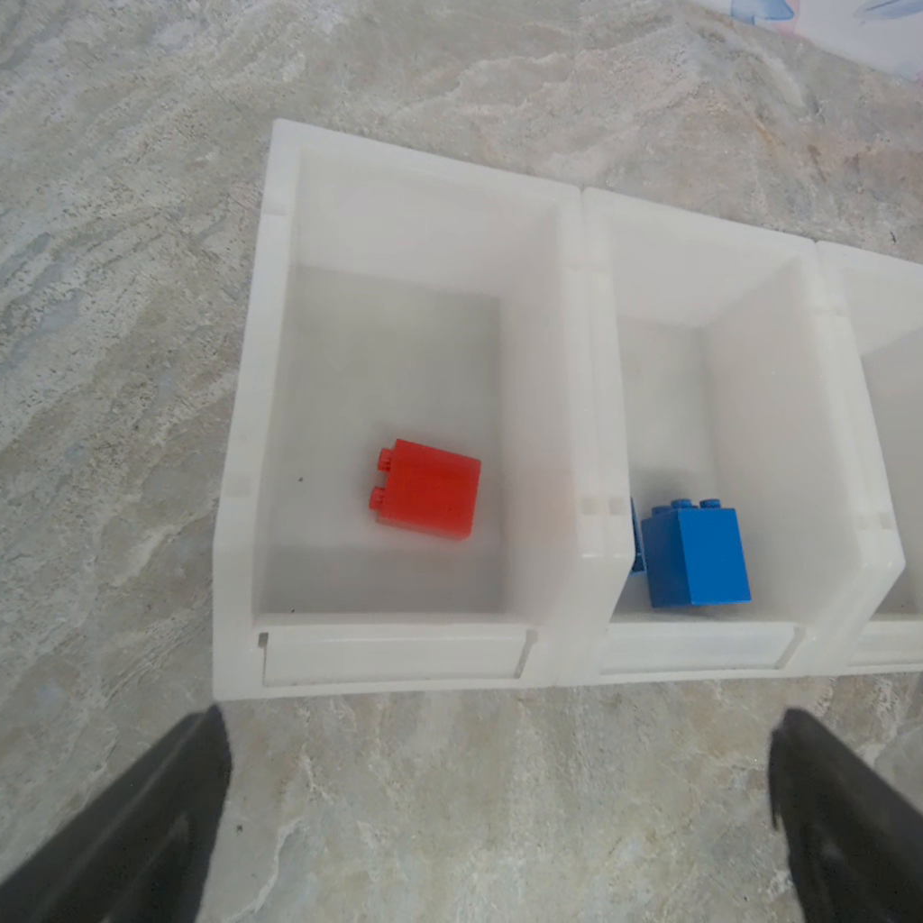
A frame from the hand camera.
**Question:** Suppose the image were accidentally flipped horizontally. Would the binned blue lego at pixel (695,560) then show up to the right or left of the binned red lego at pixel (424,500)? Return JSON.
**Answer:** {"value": "left"}

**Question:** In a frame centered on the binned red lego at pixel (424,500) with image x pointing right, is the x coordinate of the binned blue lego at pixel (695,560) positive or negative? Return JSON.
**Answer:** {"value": "positive"}

